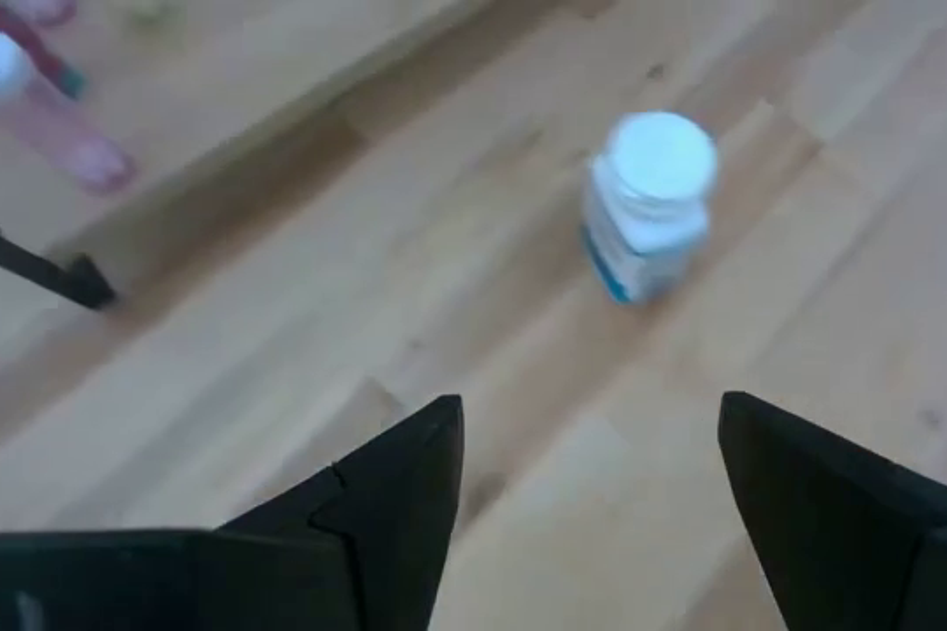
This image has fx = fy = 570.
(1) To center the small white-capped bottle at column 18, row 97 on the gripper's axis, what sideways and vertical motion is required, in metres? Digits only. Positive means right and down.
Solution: -0.19, -0.06
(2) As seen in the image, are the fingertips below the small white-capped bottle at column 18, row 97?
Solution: yes
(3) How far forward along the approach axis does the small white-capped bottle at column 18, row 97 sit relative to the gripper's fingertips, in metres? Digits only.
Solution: 0.11
